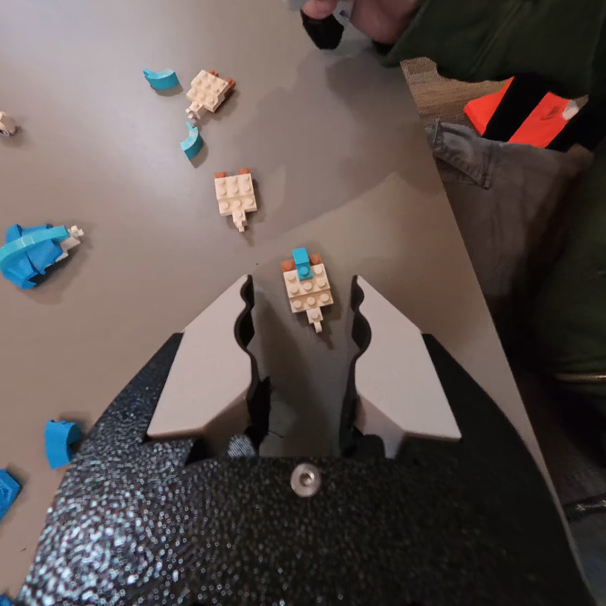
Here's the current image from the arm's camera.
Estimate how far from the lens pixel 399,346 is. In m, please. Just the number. 0.087
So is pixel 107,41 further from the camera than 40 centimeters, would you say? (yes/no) no
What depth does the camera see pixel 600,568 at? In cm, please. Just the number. 20.2
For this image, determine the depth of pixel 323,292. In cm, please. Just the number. 14.9
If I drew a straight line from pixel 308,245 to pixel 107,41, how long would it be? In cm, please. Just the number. 27.2
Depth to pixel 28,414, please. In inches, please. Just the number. 5.6
